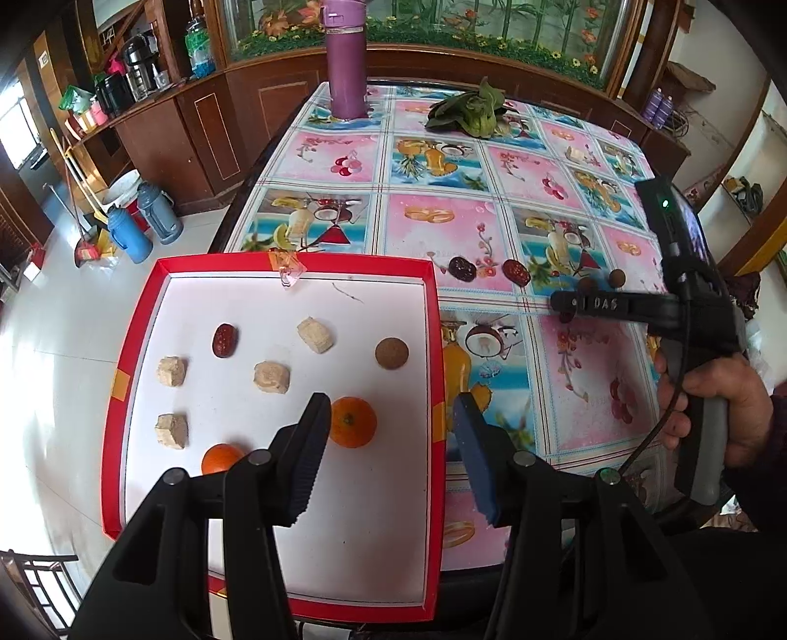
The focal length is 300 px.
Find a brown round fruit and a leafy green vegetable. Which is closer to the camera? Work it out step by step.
Brown round fruit: pixel (391, 353), depth ≈ 20.9 cm
Leafy green vegetable: pixel (465, 111), depth ≈ 36.5 cm
Compare the depths: 20.9 < 36.5
Closer: brown round fruit
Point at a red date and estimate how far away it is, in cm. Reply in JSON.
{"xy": [225, 341], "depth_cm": 20.6}
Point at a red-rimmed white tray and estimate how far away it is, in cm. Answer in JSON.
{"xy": [438, 345], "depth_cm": 20.6}
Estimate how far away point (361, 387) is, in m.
0.210
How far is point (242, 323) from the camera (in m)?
0.228
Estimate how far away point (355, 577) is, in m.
0.147
